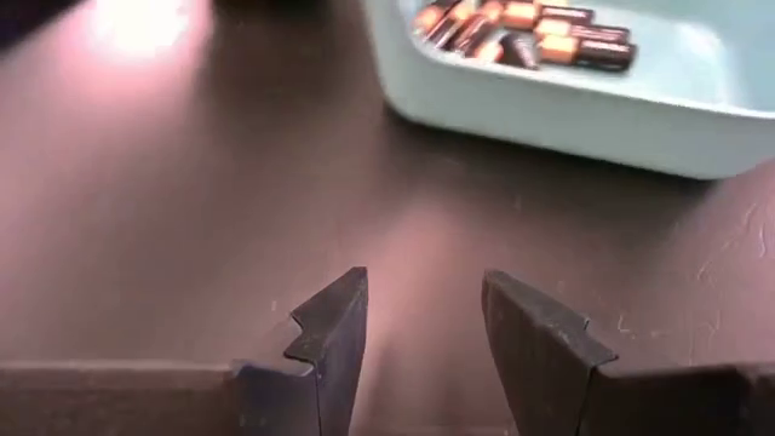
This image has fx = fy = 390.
Query: For the shortest reach from an image edge to the copper-topped battery seen at column 566, row 50, should the arm enter from the left or right edge?
Result: right
Query: In the camera's view, which direction should the gripper travel to reach the copper-topped battery seen at column 566, row 50, right or left?
Result: right
